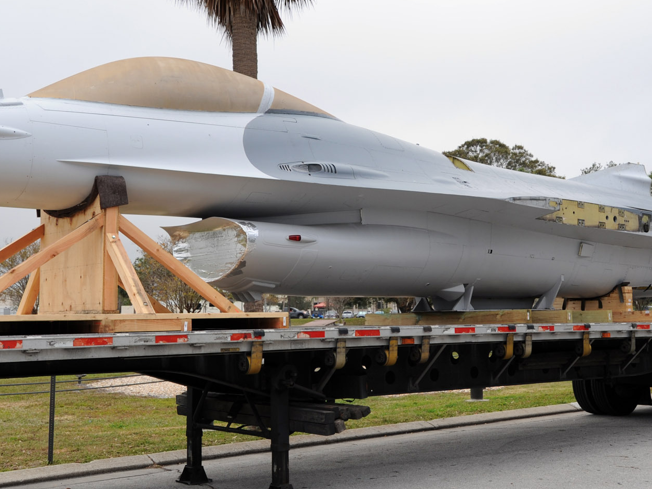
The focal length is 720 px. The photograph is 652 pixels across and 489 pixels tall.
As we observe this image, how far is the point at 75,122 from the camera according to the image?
610 cm

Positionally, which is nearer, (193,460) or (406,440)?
(193,460)

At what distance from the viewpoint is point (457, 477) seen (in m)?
7.53

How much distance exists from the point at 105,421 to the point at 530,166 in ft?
86.1

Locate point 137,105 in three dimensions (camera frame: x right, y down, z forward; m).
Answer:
(-1.69, -1.25, 6.51)

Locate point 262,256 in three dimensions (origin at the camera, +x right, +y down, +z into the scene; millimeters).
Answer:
(-601, 111, 6858)

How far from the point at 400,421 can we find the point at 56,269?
653cm

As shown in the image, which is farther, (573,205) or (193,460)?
(573,205)

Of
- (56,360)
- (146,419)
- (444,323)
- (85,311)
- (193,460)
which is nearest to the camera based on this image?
(56,360)

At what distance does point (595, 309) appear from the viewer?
37.0ft

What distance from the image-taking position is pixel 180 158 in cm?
650

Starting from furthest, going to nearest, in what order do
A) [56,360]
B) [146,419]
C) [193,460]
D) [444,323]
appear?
[146,419] > [444,323] > [193,460] > [56,360]

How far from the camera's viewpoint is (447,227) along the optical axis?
28.0 feet

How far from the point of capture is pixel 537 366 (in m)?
8.38

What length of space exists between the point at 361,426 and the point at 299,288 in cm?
417

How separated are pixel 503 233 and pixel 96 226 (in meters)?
5.15

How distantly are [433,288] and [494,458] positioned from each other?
2.13 metres

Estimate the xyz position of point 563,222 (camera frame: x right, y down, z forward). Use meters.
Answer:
(3.09, -0.28, 9.32)

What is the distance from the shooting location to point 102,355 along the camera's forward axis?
4.95m

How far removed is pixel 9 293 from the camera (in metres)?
35.5

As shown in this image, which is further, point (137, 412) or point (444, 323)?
point (137, 412)

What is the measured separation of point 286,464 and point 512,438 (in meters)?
4.64

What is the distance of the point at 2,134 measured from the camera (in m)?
5.72
